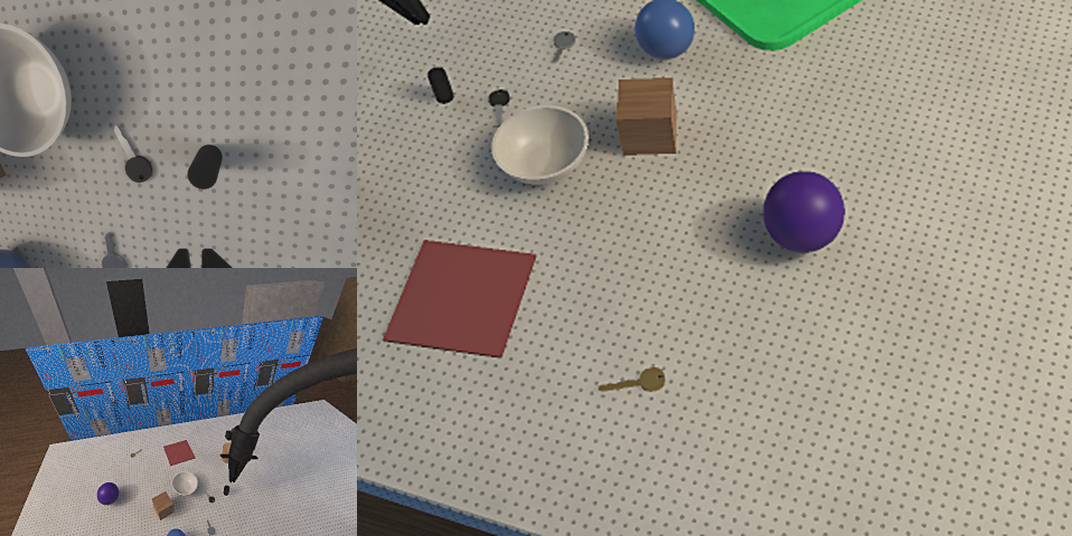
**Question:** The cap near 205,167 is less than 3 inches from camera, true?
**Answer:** no

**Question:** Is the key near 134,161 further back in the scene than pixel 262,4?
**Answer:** yes

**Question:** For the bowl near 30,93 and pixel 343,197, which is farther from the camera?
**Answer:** the bowl near 30,93

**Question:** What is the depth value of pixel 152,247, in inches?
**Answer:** 8.6 inches

